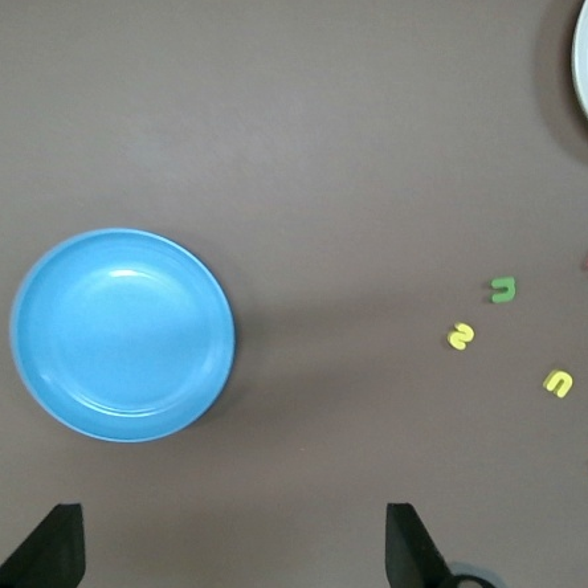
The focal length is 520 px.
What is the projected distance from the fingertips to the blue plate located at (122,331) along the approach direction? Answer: 31.9 cm along the approach axis.
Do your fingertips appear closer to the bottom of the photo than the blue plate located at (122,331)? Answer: Yes.
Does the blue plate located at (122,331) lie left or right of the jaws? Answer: Left!
